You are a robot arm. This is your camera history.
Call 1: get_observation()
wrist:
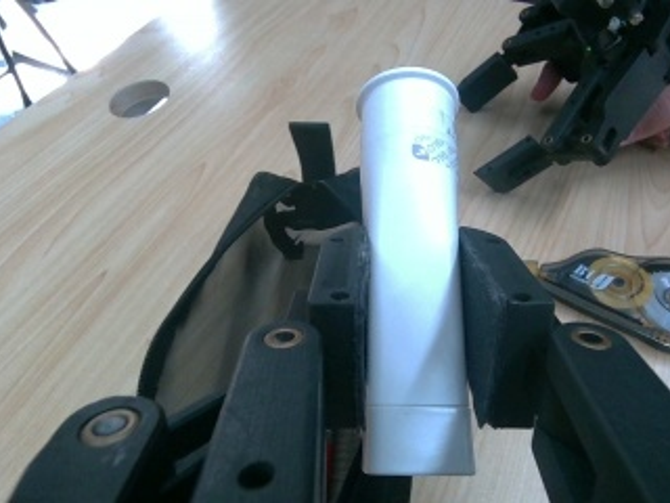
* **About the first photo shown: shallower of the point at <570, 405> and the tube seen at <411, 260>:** the point at <570, 405>
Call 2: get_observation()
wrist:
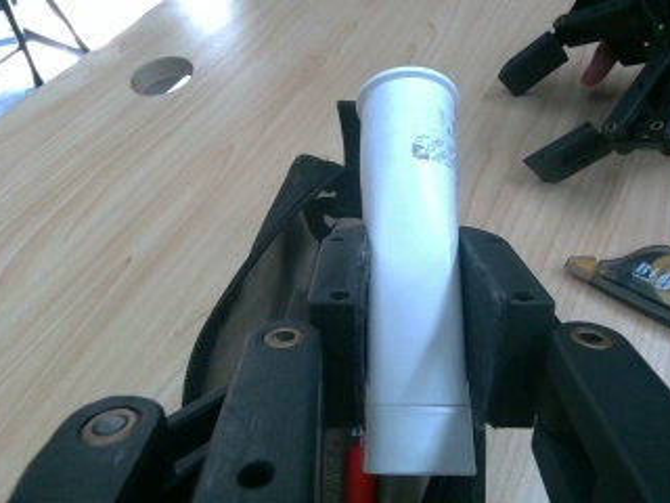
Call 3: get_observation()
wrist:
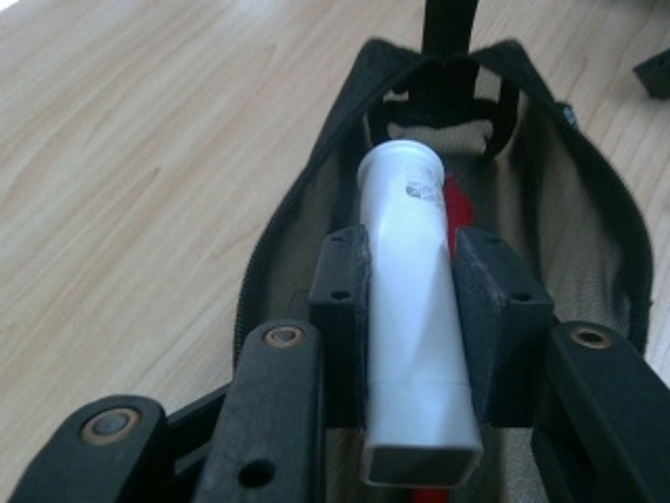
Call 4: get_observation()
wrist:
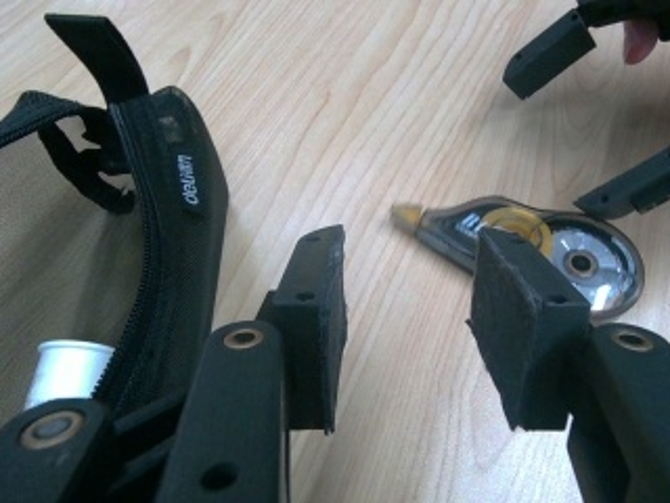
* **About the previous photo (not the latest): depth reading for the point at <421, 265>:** 0.102 m
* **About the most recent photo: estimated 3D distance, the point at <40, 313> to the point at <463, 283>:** 0.174 m
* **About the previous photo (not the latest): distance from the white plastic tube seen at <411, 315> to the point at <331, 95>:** 0.174 m
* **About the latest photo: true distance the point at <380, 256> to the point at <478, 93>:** 0.115 m
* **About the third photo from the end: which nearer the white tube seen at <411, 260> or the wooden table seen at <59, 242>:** the white tube
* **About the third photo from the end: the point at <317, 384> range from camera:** 0.064 m
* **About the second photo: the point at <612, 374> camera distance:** 0.061 m
